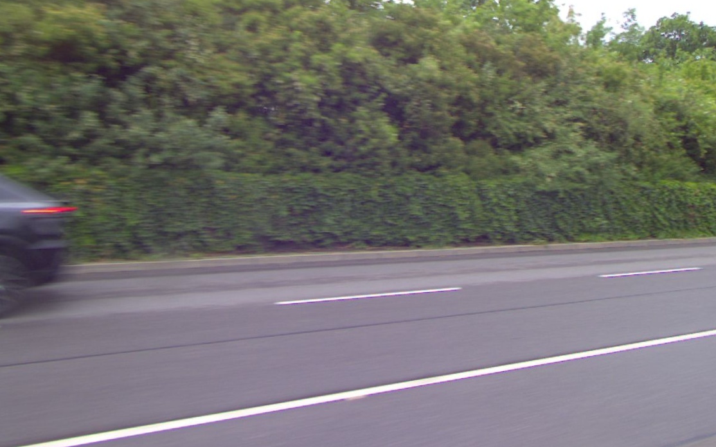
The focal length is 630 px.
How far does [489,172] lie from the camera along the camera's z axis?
1527 cm

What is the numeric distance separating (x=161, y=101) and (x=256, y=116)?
1.94m

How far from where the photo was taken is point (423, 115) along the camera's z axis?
1409 centimetres

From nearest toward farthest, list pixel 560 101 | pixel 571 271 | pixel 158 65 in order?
pixel 571 271 < pixel 158 65 < pixel 560 101

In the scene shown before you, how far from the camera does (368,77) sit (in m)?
14.0

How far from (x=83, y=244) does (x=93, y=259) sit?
0.21 meters

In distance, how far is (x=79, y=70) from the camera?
1038 cm

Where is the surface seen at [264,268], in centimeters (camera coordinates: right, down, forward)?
(-150, 68, 1017)

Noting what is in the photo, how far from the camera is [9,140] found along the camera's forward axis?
7.02 metres

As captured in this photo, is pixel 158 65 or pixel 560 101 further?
pixel 560 101

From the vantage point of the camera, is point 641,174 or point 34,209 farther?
point 641,174

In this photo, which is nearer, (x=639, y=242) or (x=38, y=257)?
(x=38, y=257)

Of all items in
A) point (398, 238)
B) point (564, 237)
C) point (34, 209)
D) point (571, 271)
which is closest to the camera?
point (34, 209)

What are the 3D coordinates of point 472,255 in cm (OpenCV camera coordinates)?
(221, 59, 1237)

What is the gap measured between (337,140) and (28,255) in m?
7.22

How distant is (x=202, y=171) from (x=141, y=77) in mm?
2138

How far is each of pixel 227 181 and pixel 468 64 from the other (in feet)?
25.2

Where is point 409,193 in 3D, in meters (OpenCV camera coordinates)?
(1.09, -0.62, 13.54)

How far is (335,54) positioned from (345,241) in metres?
3.70

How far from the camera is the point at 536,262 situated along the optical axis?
1144 centimetres

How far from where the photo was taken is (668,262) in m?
12.0

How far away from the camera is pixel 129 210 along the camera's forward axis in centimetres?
749

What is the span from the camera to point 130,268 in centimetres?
732
